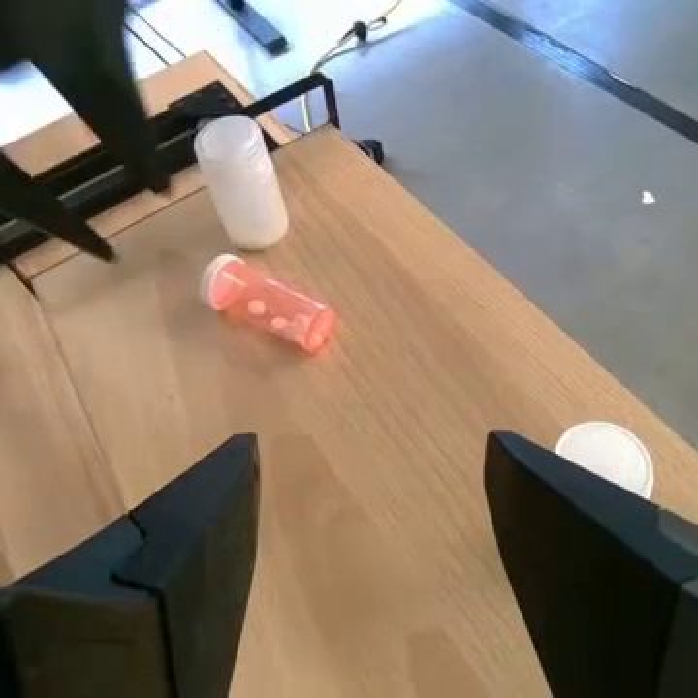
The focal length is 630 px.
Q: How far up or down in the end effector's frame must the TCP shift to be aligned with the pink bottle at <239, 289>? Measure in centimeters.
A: It's 2.7 cm down.
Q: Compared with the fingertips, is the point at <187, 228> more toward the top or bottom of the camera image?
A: The point at <187, 228> is nearer the top of the camera image than the fingertips.
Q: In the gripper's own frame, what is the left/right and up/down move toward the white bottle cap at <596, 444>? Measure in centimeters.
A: Move 6.7 cm right and 3.3 cm down.
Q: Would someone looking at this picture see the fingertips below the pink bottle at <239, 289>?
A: Yes.
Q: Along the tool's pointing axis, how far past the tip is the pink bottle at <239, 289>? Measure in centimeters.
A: About 20.8 cm along the axis.
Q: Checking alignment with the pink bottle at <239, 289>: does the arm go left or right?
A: Left.
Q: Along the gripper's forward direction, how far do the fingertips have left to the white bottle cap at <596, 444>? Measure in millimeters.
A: Approx. 62 mm.
